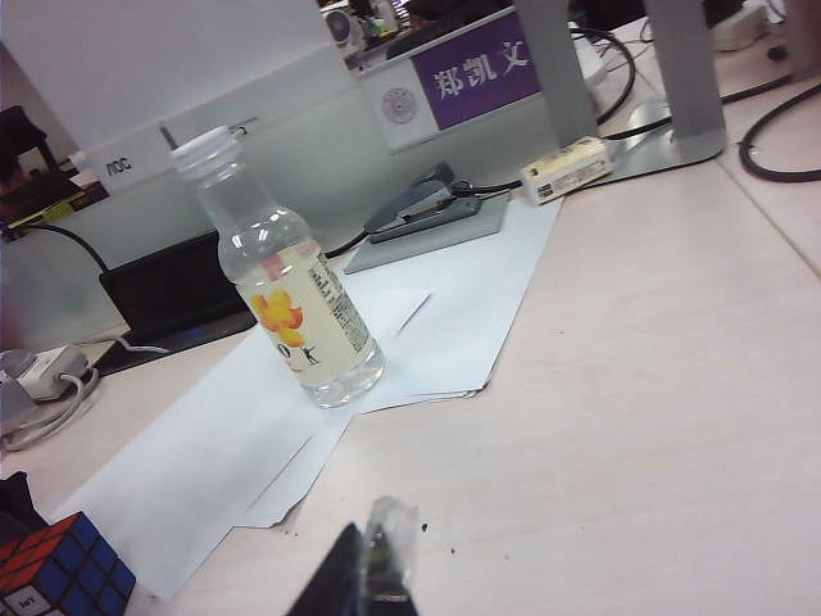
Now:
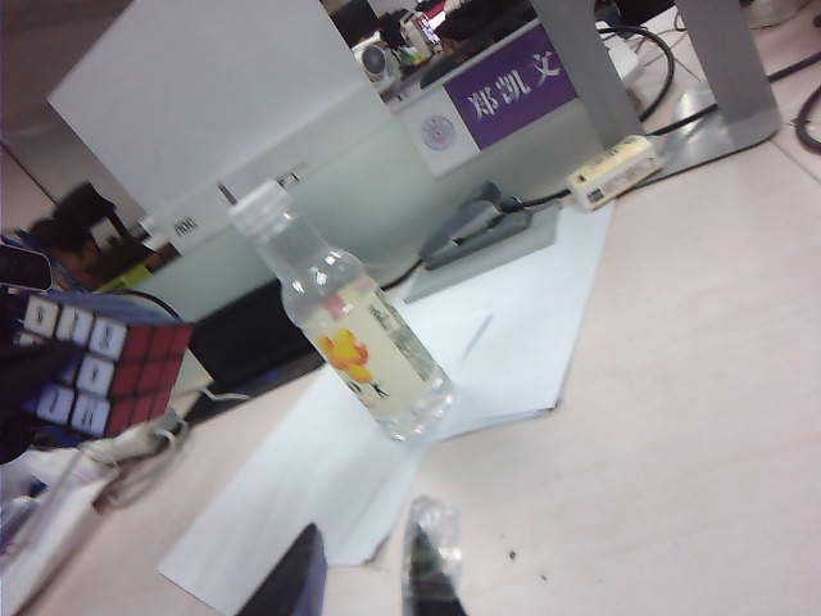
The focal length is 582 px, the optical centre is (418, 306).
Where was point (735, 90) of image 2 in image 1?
[690, 106]
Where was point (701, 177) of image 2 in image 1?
[646, 186]
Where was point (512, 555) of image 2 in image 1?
[424, 527]
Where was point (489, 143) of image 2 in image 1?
[449, 124]
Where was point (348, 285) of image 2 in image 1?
[290, 245]
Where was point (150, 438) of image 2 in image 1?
[56, 382]
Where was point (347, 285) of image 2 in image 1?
[288, 245]
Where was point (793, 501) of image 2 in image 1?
[697, 496]
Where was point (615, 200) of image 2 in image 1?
[563, 198]
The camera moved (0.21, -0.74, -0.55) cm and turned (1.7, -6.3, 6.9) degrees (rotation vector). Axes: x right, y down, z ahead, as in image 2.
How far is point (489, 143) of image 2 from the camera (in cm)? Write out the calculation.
Same point in image 1: (449, 124)
Lens distortion: small
Without the rotation = (449, 124) rotated by (-1.7, 6.3, -6.9) degrees = (492, 135)
Shift in y = 135 − 143 = -8 px, too small to triangulate
Depth ≈ 62.8 cm
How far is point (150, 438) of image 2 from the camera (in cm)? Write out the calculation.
Same point in image 1: (56, 382)
Lens distortion: small
Without the rotation = (56, 382) rotated by (-1.7, 6.3, -6.9) degrees = (150, 432)
Shift in y = 432 − 438 = -6 px, too small to triangulate
Depth ≈ 71.1 cm
